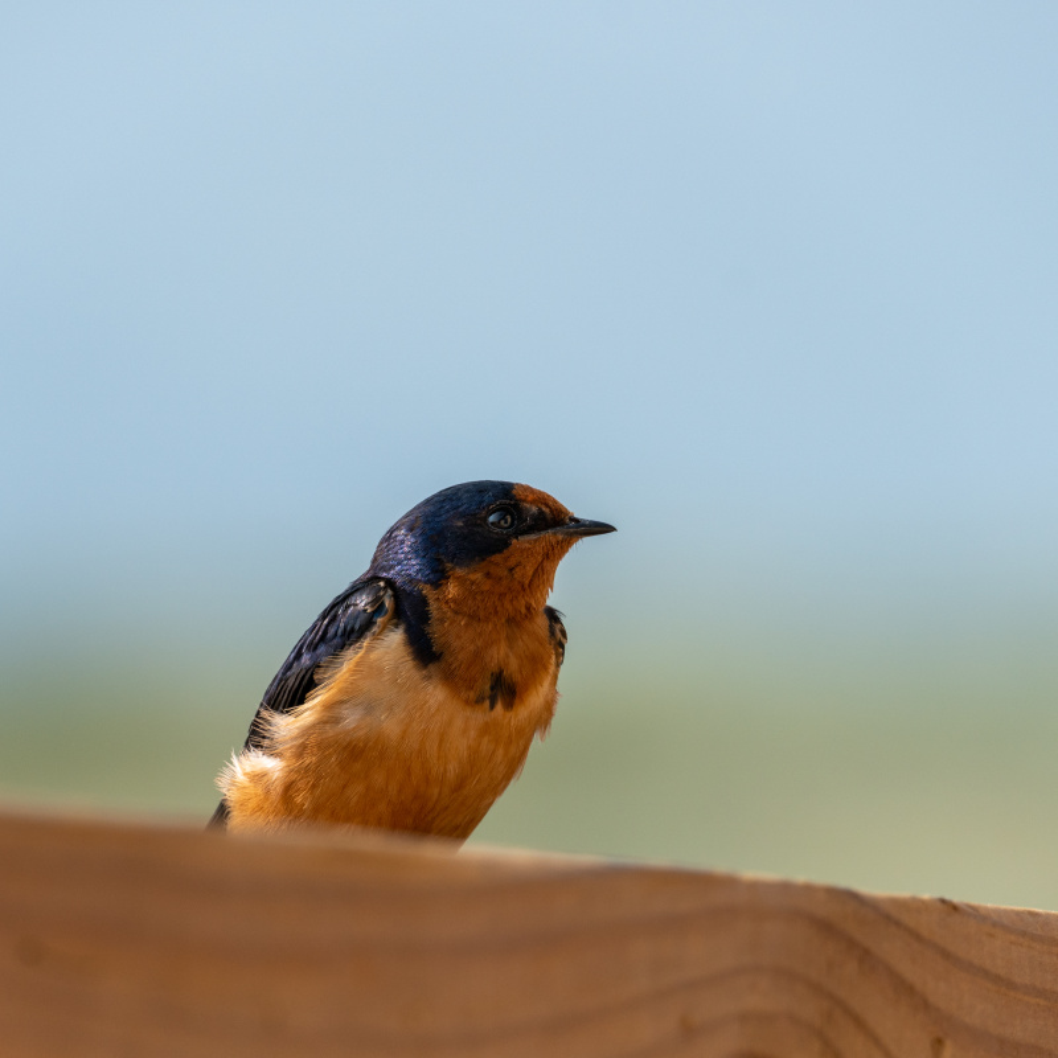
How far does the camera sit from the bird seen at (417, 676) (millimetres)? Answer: It's 336 millimetres away.
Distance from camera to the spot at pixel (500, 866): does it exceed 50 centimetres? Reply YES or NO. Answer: NO.
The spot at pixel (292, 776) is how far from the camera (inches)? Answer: Depth: 13.3 inches.
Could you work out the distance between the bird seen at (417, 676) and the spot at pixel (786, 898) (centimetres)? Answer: It's about 11.7 centimetres.
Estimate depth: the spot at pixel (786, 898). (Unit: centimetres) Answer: It's roughly 22.9 centimetres from the lens.
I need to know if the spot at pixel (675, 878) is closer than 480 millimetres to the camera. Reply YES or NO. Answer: YES.
